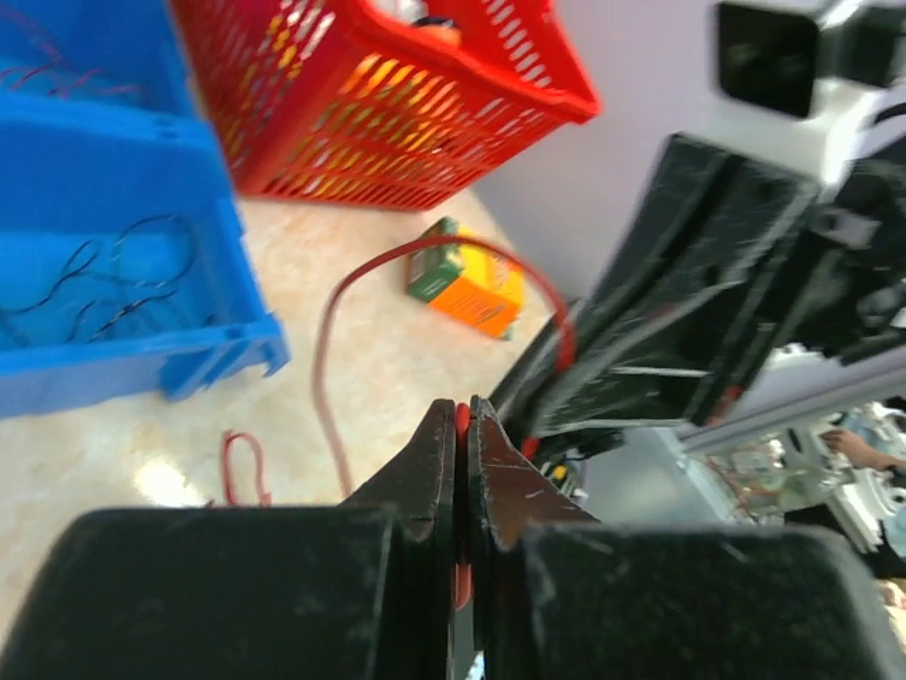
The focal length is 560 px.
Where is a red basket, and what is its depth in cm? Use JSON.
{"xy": [337, 105], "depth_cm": 41.5}
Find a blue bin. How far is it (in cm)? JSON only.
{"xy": [130, 296], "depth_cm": 40.2}
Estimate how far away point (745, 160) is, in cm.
19.5
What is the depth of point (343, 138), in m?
0.461
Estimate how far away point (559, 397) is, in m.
0.182
